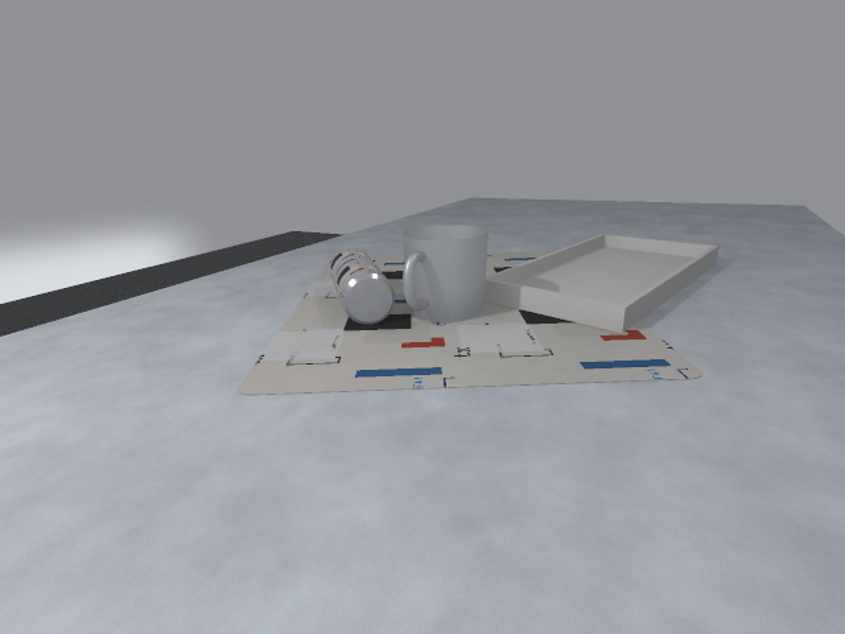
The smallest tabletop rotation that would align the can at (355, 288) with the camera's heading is 15°.
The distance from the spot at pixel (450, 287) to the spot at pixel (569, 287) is 6.7 inches.
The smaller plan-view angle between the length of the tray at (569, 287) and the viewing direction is 44°.
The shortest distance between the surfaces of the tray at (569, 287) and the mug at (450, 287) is 0.4 inches.
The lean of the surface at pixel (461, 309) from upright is 6°.
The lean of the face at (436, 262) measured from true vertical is 2°.
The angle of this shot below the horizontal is 20°.
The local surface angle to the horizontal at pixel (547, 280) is 0°.
